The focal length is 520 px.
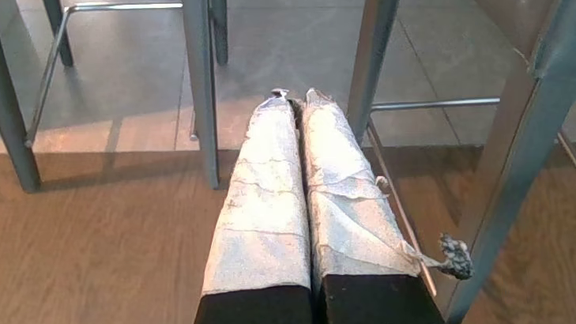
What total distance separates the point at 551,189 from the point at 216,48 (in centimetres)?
76.5

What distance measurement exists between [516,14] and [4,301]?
2.611ft

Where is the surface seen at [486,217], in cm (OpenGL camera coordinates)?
(18.0, -5.1, -48.3)

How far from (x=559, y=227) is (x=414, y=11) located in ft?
2.46

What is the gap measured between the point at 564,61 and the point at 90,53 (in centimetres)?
112.8

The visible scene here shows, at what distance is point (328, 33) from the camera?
1356 millimetres

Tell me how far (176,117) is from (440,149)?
0.56 m

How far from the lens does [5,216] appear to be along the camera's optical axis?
882 mm

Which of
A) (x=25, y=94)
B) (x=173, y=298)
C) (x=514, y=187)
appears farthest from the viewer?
(x=25, y=94)

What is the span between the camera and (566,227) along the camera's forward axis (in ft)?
3.10

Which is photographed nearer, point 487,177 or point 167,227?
point 487,177

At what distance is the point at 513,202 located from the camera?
477 mm

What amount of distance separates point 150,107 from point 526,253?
0.79 meters

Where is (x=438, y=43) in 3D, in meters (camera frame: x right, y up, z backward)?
(0.387, 0.305, -1.338)

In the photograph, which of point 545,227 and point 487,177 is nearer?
point 487,177

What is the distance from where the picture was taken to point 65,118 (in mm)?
1070

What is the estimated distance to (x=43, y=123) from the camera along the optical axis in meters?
1.05

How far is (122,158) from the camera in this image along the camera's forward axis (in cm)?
99.9

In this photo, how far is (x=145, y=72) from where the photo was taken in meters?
1.20

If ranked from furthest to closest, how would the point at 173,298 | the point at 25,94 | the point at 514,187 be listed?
the point at 25,94 > the point at 173,298 > the point at 514,187

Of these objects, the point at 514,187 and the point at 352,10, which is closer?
the point at 514,187

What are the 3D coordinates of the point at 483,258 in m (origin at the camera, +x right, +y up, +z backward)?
(0.194, -0.097, -0.532)

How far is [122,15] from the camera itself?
4.522 ft
